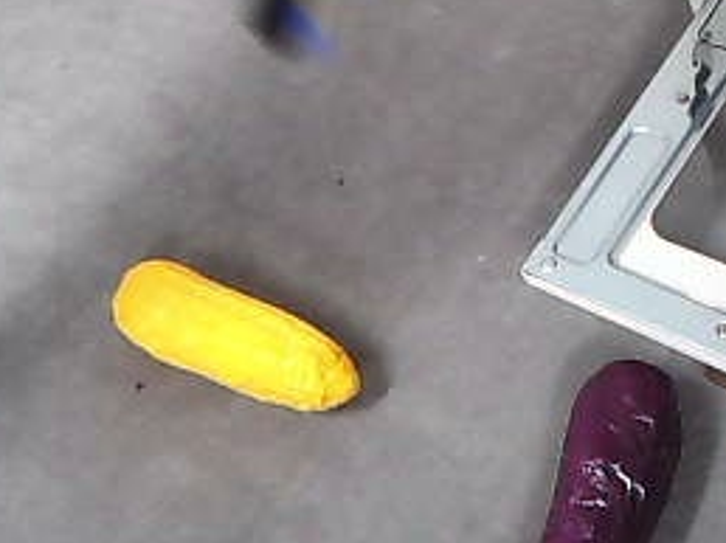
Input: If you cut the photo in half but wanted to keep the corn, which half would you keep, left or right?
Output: Left.
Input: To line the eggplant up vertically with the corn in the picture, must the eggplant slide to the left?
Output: Yes.
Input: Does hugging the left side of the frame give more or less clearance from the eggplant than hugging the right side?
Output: More.
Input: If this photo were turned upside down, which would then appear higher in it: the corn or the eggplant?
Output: The eggplant.
